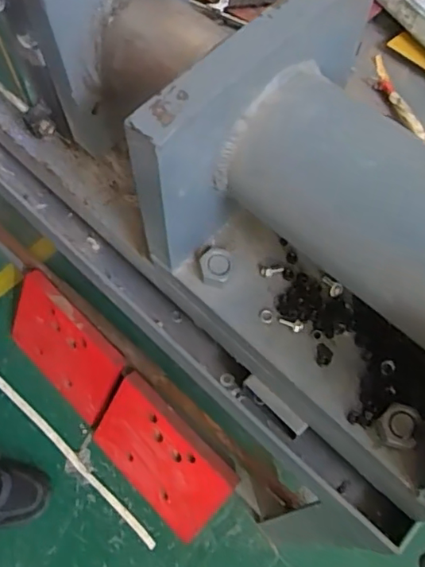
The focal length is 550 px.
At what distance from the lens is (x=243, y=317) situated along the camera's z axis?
1.350 feet

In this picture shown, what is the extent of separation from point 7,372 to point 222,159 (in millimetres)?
1008

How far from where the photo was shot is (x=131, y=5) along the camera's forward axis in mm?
379

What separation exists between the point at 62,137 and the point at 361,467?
379 mm

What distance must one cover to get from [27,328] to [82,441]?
260mm

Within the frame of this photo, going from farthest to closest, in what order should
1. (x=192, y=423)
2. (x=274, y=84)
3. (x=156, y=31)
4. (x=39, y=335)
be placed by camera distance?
(x=39, y=335)
(x=192, y=423)
(x=156, y=31)
(x=274, y=84)

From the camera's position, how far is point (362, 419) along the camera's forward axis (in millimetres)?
379

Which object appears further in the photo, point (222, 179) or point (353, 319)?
point (353, 319)

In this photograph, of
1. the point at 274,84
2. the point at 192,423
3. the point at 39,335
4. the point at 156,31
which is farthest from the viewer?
the point at 39,335

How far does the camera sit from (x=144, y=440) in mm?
1027

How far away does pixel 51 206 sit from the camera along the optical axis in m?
0.574

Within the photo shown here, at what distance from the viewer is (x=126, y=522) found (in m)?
1.082

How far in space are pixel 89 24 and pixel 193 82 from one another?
0.441 ft

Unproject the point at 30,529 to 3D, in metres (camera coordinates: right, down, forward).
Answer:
(-0.350, 0.470, 1.077)

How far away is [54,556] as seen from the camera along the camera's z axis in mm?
1057

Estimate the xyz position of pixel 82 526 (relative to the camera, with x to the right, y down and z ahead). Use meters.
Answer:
(-0.250, 0.464, 1.078)

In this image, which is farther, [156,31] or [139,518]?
[139,518]

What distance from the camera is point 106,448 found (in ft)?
3.659

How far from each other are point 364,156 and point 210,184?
10.3 cm

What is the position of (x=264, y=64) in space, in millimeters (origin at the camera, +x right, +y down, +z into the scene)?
(30, -126, 313)

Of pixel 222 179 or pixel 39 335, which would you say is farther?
pixel 39 335

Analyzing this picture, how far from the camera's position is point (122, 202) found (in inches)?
18.96

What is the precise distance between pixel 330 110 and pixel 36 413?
3.355ft
